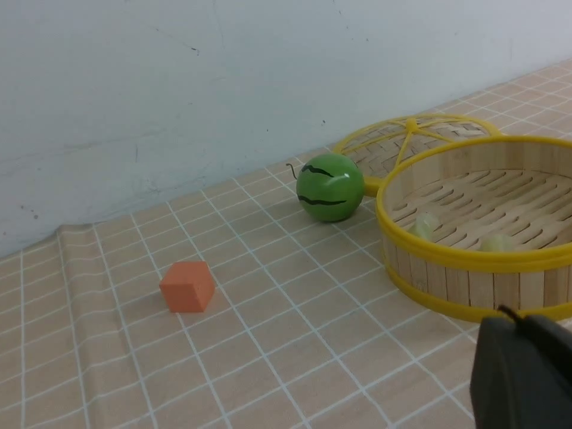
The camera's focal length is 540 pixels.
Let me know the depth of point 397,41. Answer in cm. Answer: 78.4 centimetres
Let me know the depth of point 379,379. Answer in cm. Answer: 39.8 centimetres
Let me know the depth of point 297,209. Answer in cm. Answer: 65.0 centimetres
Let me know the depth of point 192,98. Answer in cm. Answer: 71.3 centimetres
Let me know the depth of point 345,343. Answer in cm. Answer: 43.8 centimetres
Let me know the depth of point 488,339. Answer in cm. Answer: 10.6 centimetres
